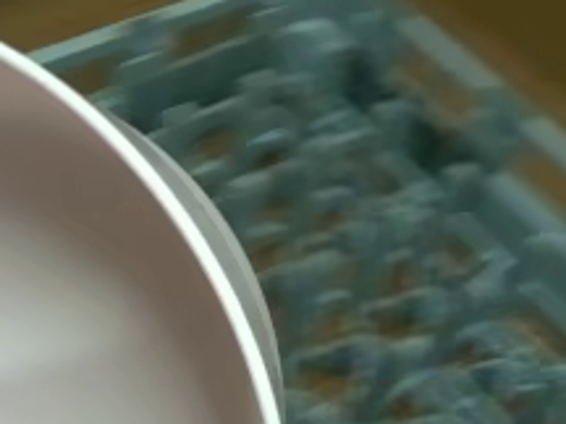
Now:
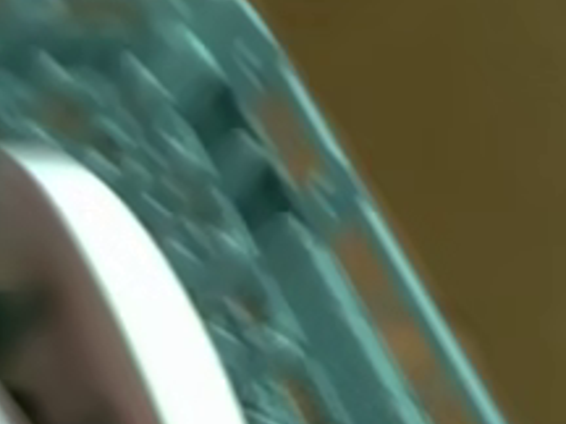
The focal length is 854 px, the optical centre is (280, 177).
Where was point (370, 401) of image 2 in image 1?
out of view
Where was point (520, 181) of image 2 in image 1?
out of view
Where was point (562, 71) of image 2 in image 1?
out of view
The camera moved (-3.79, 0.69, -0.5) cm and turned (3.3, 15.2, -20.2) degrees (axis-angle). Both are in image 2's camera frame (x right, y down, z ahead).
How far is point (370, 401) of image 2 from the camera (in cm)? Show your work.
Match in image 1: out of view, so can't triangulate
Estimated depth ≈ 47.1 cm
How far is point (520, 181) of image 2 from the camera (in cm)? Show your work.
Match in image 1: out of view, so can't triangulate
Estimated depth ≈ 63.4 cm
